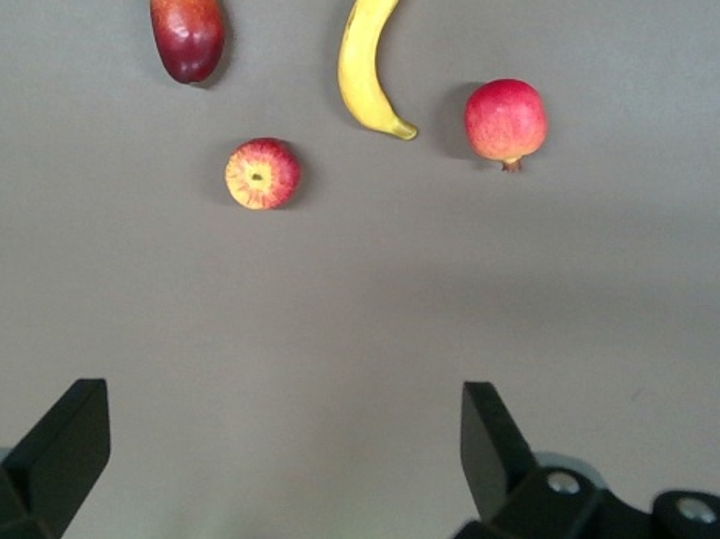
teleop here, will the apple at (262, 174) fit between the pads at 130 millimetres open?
Yes.
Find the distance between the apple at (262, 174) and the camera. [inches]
22.3
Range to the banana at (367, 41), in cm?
57.1
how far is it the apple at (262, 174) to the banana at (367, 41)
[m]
0.161
